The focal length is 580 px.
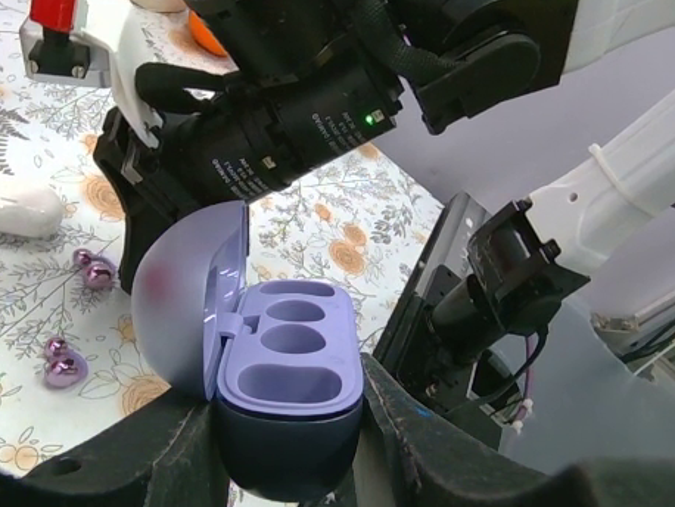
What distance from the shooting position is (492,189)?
30.82 inches

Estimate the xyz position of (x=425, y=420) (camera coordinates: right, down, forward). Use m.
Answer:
(0.014, 0.027, 0.093)

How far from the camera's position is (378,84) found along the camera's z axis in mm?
275

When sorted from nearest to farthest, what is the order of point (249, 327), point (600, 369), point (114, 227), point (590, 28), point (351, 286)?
point (249, 327)
point (590, 28)
point (114, 227)
point (351, 286)
point (600, 369)

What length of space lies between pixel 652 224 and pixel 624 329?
5.50 inches

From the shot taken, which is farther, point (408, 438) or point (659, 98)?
point (659, 98)

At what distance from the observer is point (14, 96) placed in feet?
1.424

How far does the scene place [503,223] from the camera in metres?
0.472

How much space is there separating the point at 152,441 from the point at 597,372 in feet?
2.361

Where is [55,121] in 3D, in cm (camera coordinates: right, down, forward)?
(-22.1, -10.3, 44.3)

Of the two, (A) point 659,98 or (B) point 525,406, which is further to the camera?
(A) point 659,98

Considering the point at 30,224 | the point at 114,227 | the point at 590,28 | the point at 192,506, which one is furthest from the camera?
the point at 114,227

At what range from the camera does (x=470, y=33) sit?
25.7 cm

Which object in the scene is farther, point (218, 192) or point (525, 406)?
point (525, 406)

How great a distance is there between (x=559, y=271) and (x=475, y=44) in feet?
0.791

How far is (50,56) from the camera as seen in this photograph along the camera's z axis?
257 mm

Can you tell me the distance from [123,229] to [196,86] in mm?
164

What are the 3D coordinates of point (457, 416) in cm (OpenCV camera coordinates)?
(10.3, 14.0, 49.5)

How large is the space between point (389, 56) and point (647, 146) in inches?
9.08

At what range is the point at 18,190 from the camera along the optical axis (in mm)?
348

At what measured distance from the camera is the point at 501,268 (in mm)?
463

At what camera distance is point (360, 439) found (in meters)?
0.107

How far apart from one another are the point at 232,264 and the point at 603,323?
2.514 ft
